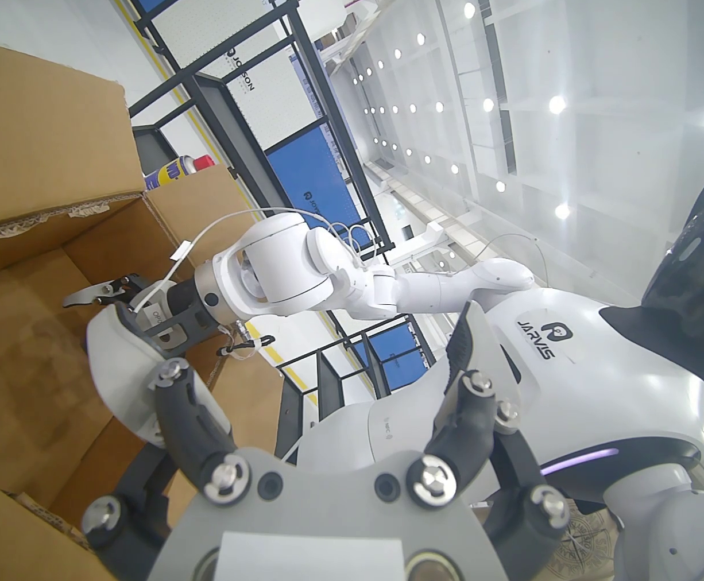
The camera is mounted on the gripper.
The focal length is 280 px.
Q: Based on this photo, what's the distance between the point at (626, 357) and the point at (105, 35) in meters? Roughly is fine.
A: 2.87
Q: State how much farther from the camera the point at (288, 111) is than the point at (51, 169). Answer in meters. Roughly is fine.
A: 2.26
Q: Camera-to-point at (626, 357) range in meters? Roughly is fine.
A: 0.33
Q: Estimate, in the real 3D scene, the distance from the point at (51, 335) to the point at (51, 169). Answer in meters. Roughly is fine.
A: 0.21
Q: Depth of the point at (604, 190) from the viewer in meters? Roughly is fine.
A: 4.20
